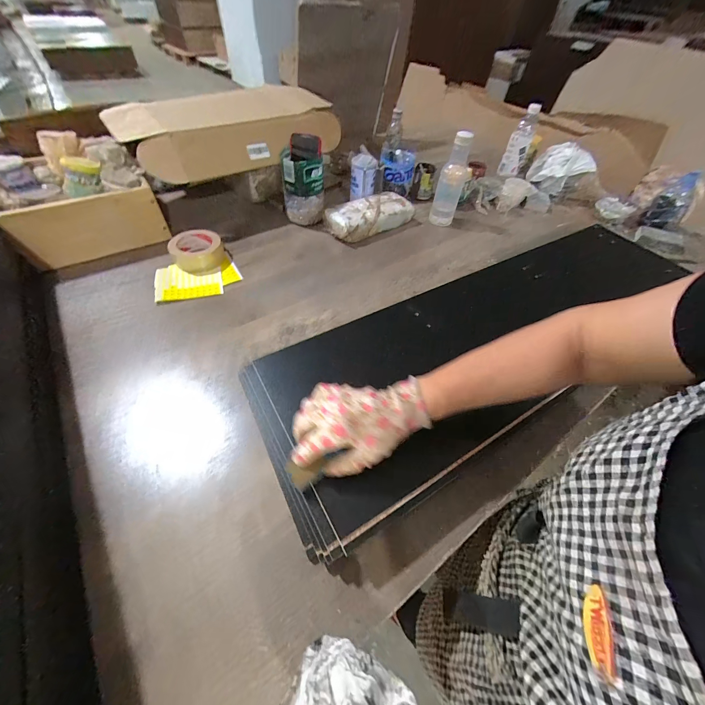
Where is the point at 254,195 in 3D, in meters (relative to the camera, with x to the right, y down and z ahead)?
(-0.282, -0.449, 0.855)

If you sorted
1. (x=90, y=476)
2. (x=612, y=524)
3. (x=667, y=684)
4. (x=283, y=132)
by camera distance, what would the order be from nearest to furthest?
(x=667, y=684), (x=612, y=524), (x=90, y=476), (x=283, y=132)

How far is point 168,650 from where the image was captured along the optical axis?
0.998ft

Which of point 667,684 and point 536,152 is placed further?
point 536,152

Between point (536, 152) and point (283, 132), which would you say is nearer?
point (283, 132)

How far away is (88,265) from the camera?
2.177 ft

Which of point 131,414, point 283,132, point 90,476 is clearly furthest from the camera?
point 283,132

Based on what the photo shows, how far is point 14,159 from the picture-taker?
0.655 meters

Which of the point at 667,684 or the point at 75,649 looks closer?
the point at 667,684

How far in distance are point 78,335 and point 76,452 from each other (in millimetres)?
245

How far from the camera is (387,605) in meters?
0.329

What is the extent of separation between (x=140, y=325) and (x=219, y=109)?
2.753 ft

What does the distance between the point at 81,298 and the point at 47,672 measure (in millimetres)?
583

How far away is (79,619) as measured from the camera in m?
0.313

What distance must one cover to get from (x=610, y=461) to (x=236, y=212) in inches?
39.46

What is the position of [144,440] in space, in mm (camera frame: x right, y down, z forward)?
(-302, 128, 432)

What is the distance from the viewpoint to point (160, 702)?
0.924 ft

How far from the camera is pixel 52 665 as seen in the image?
28.2 cm

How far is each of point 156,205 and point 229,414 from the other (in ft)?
1.787

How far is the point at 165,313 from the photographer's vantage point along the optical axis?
583 mm

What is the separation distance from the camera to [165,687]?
0.288 metres

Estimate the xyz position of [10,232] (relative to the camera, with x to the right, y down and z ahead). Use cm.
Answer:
(-64.7, -22.8, 56.4)

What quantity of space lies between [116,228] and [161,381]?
0.415 meters
